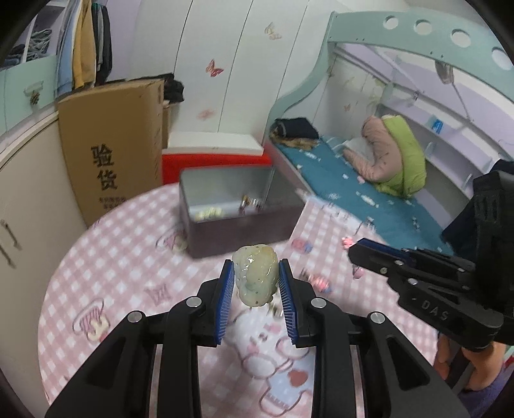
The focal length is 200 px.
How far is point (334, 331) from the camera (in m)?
0.061
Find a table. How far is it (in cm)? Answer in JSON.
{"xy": [106, 257], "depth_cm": 19.1}
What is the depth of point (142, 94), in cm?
52.1
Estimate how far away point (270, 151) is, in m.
1.498
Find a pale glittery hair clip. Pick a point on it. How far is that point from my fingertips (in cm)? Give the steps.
Where the fingertips would meet: pixel (257, 267), depth ≈ 13.1 cm
Pale glittery hair clip: pixel (256, 277), depth ≈ 11.8 cm
Forward = object depth - fingertip depth = 11.8 - 13.1 = -1.3 cm
Right of the fingertips ≈ -0.1 cm
Down from the fingertips ≈ 0.3 cm
Total distance = √(forward² + right² + down²) = √((-1.3)² + (-0.1)² + 0.3²) = 1.3 cm
